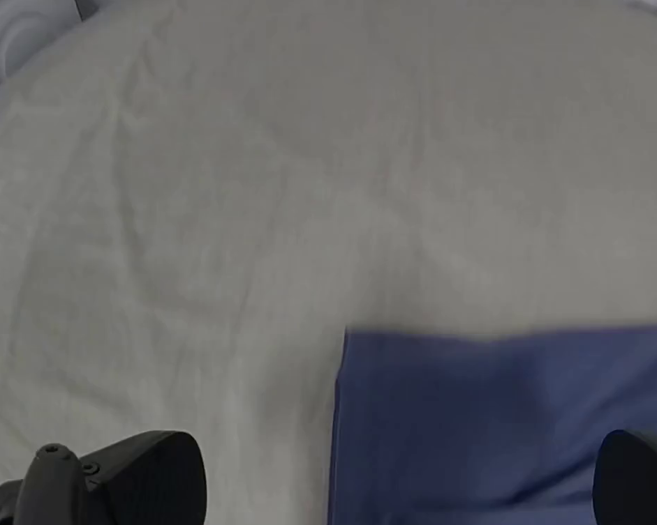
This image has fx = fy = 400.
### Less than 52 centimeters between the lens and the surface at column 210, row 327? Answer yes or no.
Yes.

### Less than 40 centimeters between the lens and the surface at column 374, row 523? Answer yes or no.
Yes.

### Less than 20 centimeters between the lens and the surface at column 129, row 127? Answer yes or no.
No.

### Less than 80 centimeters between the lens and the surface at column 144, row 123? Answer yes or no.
Yes.

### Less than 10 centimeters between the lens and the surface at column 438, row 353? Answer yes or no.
No.

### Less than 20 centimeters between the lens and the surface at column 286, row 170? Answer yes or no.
No.

